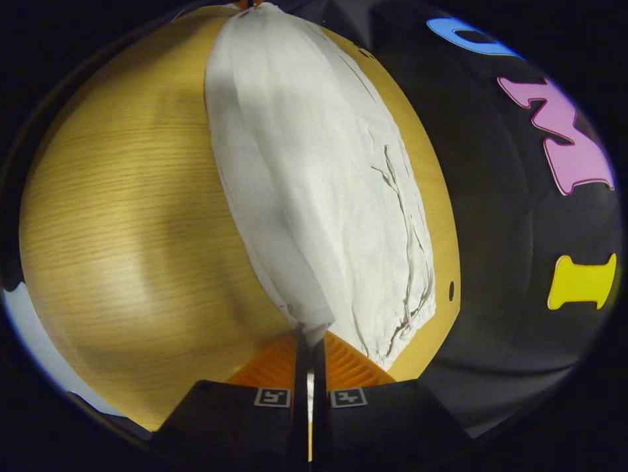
[INFO] camera range to the surface at (468, 212): 51.2 centimetres
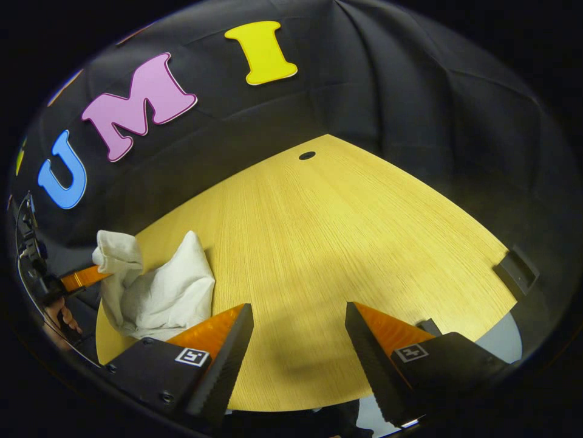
[INFO] camera range to the surface at (317, 276): 26.5 centimetres
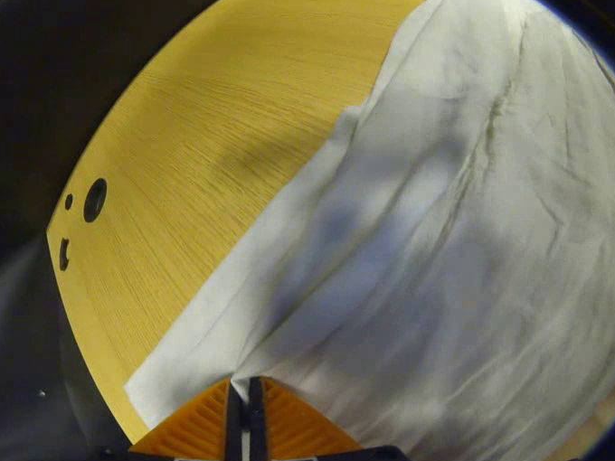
[INFO] camera range to the surface at (87, 442): 25.0 centimetres
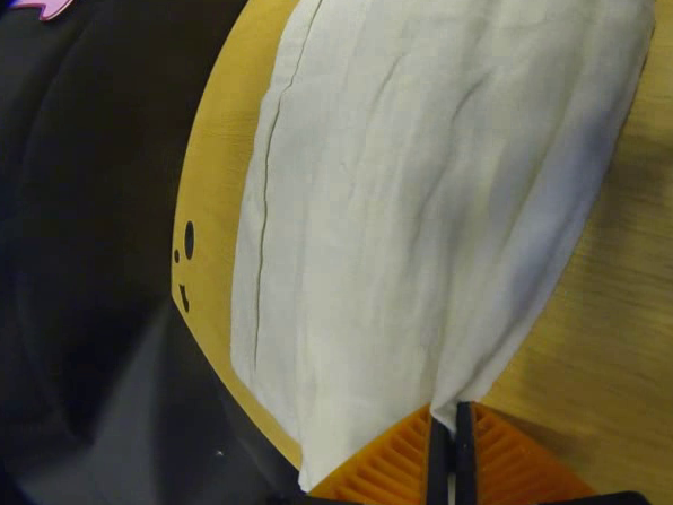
[INFO] camera range to the surface at (404, 127): 15.1 centimetres
